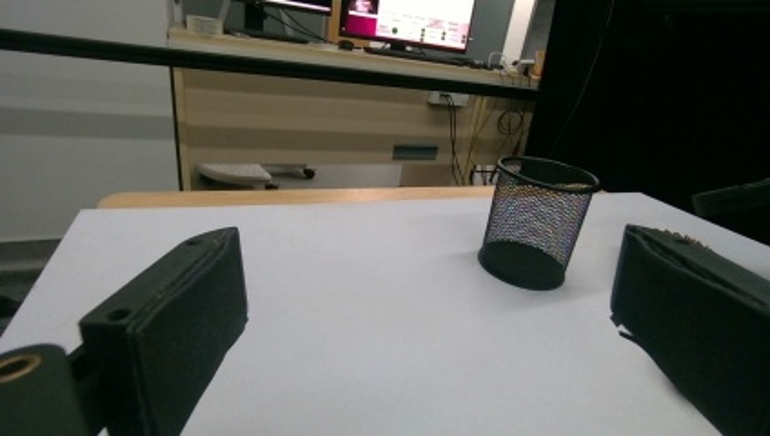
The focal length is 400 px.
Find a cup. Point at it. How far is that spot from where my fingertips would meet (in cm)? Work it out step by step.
Where the fingertips would meet: at (419, 244), depth ≈ 11.4 cm
Cup: at (540, 222), depth ≈ 32.6 cm
Ahead = object depth - fingertip depth = 32.6 - 11.4 = 21.2 cm
Right of the fingertips ≈ 11.9 cm
Down from the fingertips ≈ -0.4 cm
Total distance = √(ahead² + right² + down²) = √(21.2² + 11.9² + (-0.4)²) = 24.3 cm
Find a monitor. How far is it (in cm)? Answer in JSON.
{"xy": [409, 20], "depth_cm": 171.3}
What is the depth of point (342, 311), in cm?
28.7
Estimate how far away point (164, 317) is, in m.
0.061
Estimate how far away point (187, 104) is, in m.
1.265
